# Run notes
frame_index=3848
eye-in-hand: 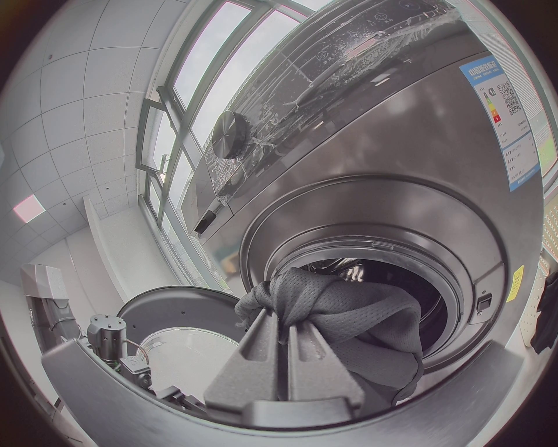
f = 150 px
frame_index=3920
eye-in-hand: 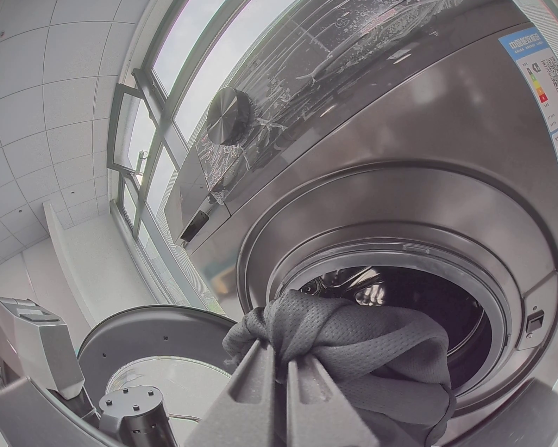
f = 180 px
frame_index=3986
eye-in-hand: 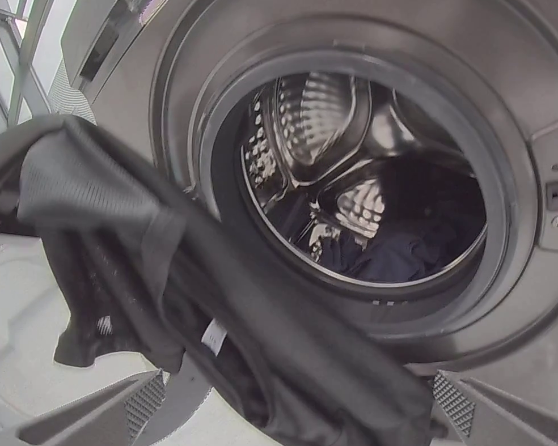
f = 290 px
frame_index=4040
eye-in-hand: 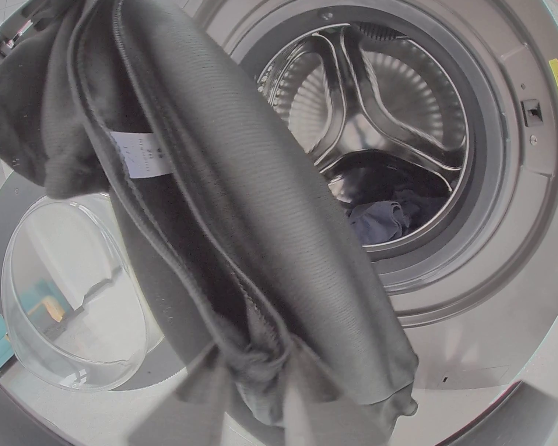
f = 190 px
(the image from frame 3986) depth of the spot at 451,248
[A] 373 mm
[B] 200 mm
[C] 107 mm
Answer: A
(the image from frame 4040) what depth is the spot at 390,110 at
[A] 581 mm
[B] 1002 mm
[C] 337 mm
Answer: C
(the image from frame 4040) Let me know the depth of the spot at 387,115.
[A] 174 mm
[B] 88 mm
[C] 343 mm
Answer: C
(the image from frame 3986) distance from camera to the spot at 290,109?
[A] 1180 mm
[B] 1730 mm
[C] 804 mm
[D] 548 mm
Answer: D
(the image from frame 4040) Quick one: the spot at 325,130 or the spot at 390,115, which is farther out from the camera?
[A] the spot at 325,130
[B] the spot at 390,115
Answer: A
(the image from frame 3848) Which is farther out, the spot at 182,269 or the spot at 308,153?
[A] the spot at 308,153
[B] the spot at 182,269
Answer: B
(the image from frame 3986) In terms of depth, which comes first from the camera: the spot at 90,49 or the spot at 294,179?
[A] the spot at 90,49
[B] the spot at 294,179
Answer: A
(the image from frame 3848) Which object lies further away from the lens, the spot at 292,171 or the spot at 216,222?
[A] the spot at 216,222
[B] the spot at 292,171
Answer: A
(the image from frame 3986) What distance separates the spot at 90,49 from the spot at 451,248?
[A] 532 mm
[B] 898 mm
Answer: A
